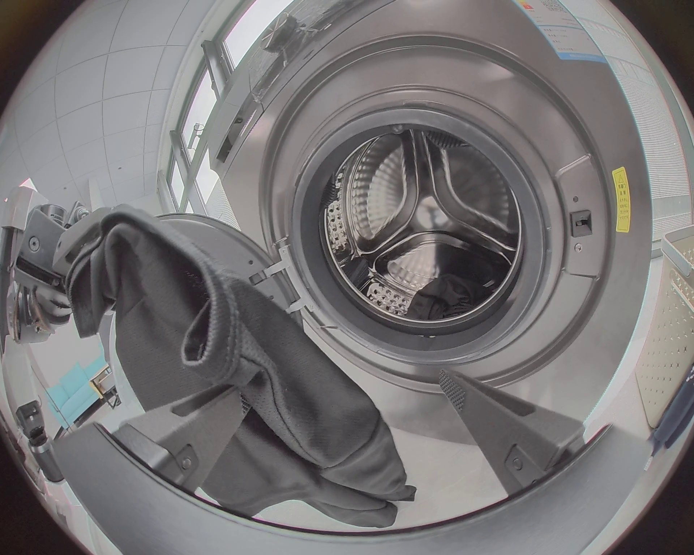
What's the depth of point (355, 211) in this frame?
About 21.3 inches
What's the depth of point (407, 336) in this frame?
About 11.8 inches
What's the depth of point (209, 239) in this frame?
About 10.0 inches
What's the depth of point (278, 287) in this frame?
About 11.9 inches
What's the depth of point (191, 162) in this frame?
About 68.2 inches
